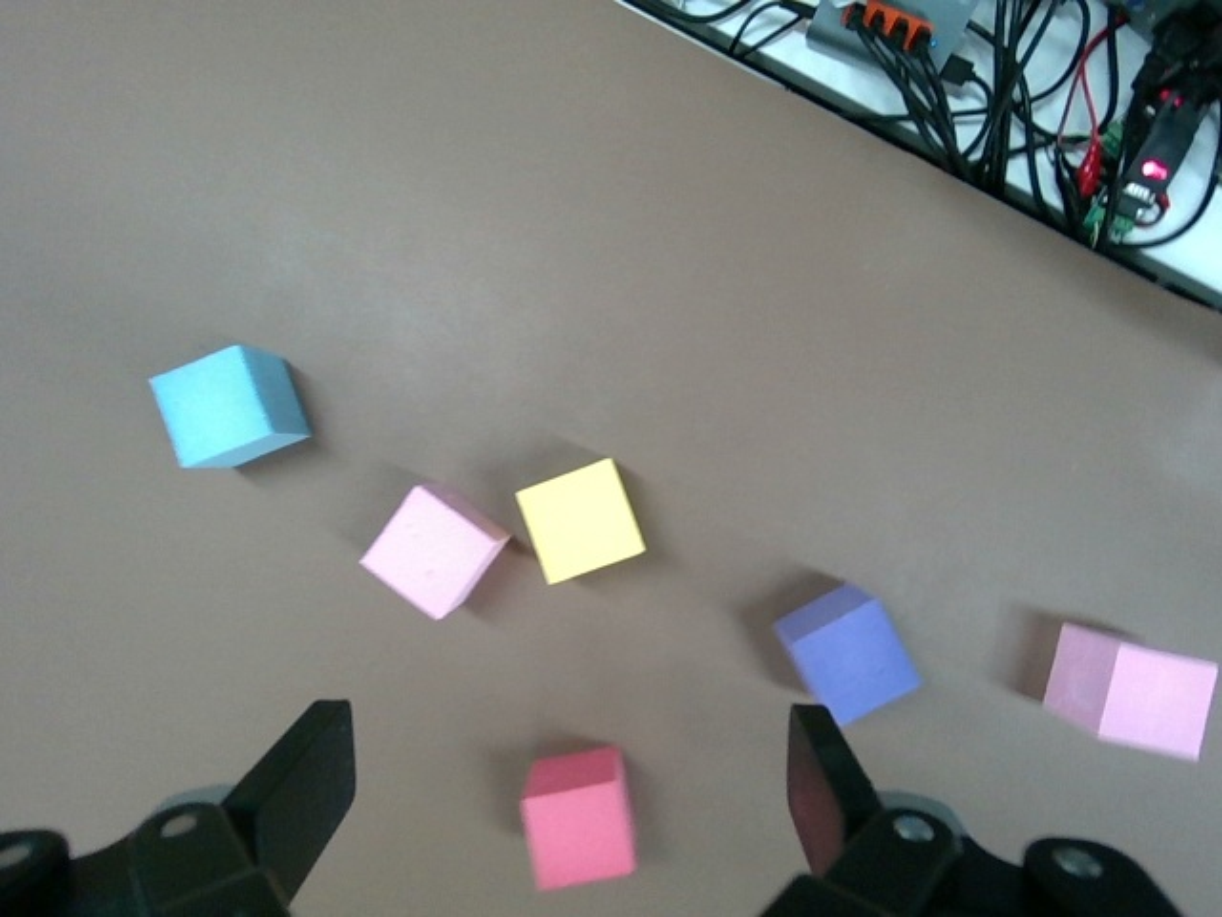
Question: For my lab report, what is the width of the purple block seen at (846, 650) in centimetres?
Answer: About 6.4 centimetres

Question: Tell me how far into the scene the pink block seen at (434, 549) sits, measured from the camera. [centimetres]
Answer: About 45.2 centimetres

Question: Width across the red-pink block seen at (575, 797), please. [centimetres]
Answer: About 6.5 centimetres

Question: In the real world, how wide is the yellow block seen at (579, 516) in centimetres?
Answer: About 6.4 centimetres

